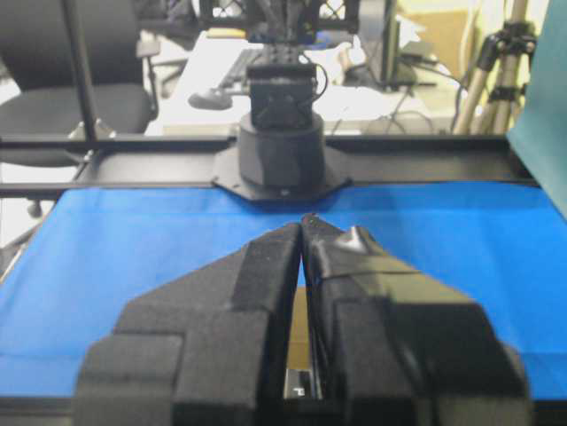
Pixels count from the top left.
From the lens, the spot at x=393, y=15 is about 124.5 centimeters away.
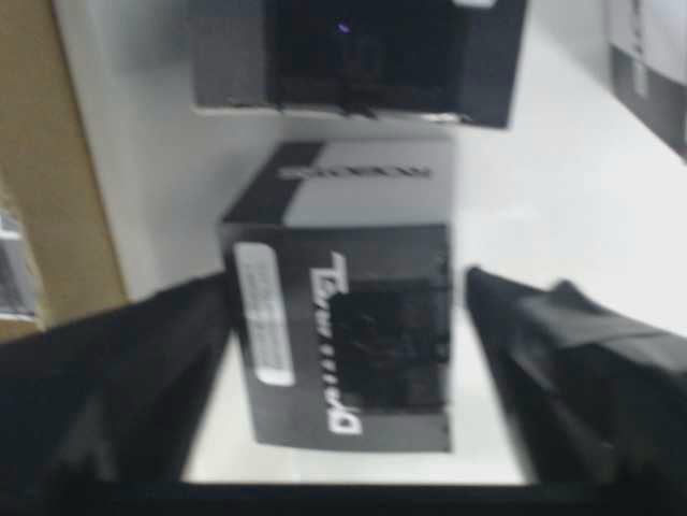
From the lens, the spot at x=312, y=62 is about 11.7 centimeters away.
